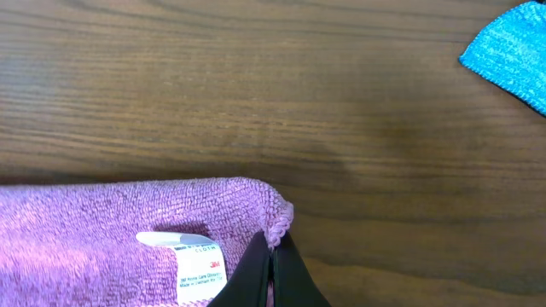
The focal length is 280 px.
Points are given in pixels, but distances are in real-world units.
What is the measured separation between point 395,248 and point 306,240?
5.1 centimetres

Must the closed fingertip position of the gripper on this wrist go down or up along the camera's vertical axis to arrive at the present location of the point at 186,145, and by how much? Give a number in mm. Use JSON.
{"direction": "up", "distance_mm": 40}

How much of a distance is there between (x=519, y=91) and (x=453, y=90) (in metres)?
0.04

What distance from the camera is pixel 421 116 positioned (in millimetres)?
192

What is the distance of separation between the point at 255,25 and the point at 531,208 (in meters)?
0.23

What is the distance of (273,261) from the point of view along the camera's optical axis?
79 millimetres

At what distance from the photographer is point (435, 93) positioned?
0.652 feet

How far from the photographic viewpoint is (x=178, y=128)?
7.77 inches

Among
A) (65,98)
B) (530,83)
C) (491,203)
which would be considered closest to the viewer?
(491,203)

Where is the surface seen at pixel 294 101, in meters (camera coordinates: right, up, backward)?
(0.018, 0.037, -0.201)

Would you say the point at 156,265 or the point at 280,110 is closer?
the point at 156,265

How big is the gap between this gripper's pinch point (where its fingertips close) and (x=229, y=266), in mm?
58

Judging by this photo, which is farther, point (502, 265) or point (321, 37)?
point (321, 37)

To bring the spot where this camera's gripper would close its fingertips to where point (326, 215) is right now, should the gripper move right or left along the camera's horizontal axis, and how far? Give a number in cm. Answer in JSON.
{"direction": "right", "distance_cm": 3.4}

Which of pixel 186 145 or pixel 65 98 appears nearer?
pixel 186 145

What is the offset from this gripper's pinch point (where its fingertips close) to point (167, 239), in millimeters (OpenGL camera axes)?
(-53, -10, -48)

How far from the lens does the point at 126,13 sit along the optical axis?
0.25m

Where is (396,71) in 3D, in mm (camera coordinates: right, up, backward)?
(95, 61, -208)

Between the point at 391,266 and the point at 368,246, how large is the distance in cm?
1.5

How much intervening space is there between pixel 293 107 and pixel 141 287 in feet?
0.47

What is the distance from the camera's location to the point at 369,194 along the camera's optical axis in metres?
0.17

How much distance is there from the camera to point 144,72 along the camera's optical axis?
8.64 inches

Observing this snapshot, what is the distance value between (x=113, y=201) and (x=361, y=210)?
5.49 inches

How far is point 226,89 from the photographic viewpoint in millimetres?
209

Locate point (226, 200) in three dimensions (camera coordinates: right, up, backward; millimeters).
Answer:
(-23, -25, -142)

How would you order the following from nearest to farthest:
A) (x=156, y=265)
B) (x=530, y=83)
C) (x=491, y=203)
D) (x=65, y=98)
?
(x=156, y=265) < (x=491, y=203) < (x=530, y=83) < (x=65, y=98)

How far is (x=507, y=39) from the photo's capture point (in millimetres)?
199
